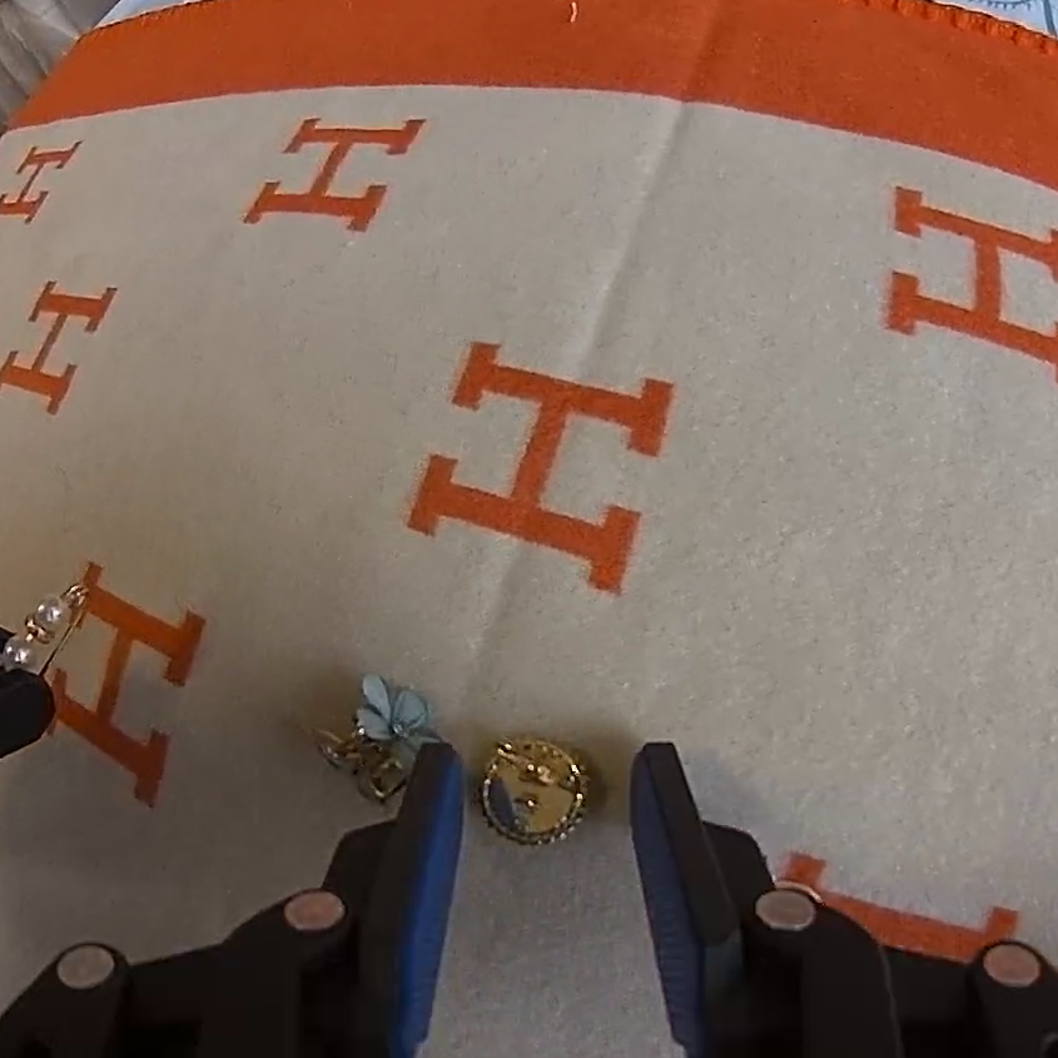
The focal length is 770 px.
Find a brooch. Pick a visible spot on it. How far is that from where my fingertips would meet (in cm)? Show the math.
Where the fingertips would meet: pixel (551, 776), depth: about 12.9 cm
Brooch: pixel (537, 790), depth: about 13.0 cm
Ahead = object depth - fingertip depth = 13.0 - 12.9 = 0.1 cm
Right of the fingertips: about -0.2 cm
Down from the fingertips: about 0.3 cm
Total distance = sqrt(ahead^2 + right^2 + down^2) = sqrt(0.1^2 + (-0.2)^2 + 0.3^2) = 0.4 cm
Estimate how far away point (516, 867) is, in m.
0.130
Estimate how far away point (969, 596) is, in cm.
12.5
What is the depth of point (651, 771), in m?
0.112
